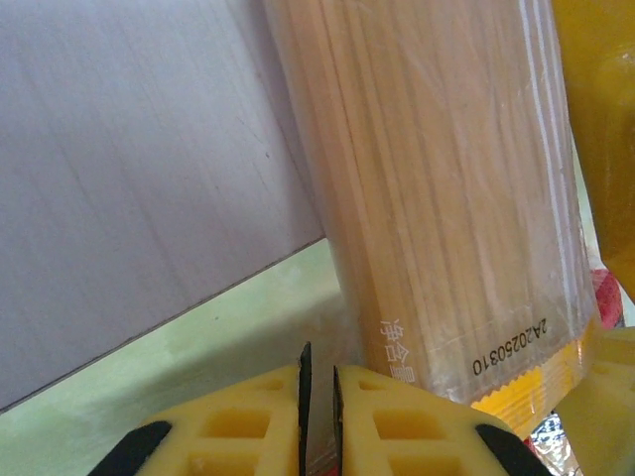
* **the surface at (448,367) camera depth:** 8 cm.
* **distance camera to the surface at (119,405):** 13 cm.
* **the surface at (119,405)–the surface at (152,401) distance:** 1 cm.
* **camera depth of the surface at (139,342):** 14 cm.
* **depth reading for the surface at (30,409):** 12 cm.
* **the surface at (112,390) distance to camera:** 13 cm.
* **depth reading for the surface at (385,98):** 8 cm.
